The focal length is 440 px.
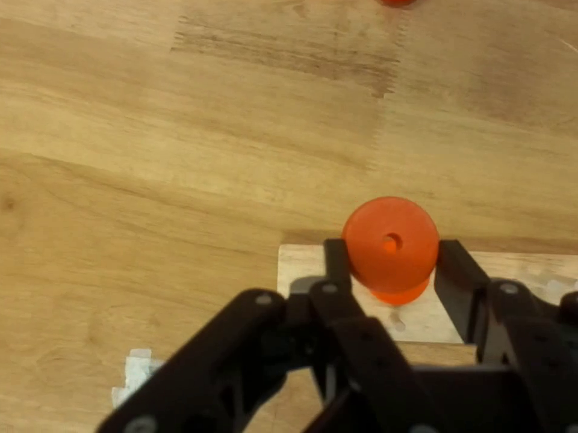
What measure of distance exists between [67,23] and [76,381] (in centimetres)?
21.3

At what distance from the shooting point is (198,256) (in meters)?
0.27

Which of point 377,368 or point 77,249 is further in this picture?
point 77,249

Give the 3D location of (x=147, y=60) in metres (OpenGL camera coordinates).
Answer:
(-0.084, 0.093, -0.269)

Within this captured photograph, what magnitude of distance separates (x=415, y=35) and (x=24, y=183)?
249 millimetres

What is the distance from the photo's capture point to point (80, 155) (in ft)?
0.89

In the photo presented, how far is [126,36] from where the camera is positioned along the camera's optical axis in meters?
0.27

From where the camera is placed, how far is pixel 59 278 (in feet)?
0.89

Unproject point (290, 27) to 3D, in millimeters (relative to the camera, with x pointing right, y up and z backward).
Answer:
(1, 114, -266)

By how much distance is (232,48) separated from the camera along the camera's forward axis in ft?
0.88

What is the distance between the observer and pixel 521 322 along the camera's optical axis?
99mm

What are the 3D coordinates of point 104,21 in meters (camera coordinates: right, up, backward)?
(-0.109, 0.116, -0.270)

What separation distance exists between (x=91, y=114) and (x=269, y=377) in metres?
0.21

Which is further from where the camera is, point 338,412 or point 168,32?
point 168,32

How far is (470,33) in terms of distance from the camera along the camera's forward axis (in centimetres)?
26.3

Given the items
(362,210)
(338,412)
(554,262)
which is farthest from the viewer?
(554,262)

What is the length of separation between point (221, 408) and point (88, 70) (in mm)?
246

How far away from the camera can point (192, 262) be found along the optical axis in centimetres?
26.7

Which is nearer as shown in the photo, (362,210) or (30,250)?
(362,210)

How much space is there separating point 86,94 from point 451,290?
0.771ft

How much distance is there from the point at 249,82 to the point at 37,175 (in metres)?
0.14

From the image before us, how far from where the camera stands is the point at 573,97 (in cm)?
26.1

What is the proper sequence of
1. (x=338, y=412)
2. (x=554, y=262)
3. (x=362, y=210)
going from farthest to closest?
(x=554, y=262) → (x=362, y=210) → (x=338, y=412)
